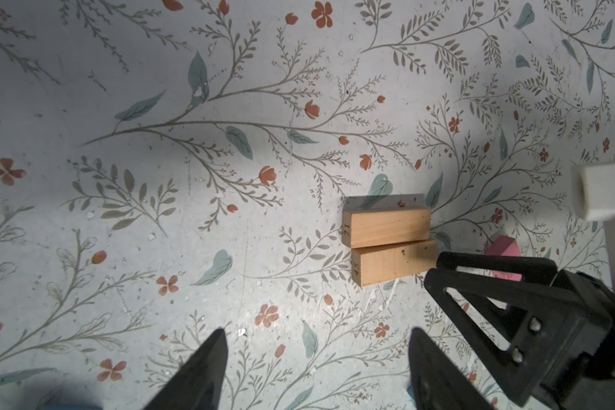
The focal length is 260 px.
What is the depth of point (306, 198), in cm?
18.8
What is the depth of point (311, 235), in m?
0.192
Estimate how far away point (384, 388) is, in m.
0.234
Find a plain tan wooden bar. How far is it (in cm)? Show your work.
Pixel: (374, 227)
Opposite edges: (385, 209), (387, 244)
Size in the image = √((387 − 385)² + (244 − 209)²) = 35 px
True size ≈ 2.5 cm
Depth = focal length × true size ÷ size in the image = 260 × 2.5 ÷ 35 = 18.6 cm
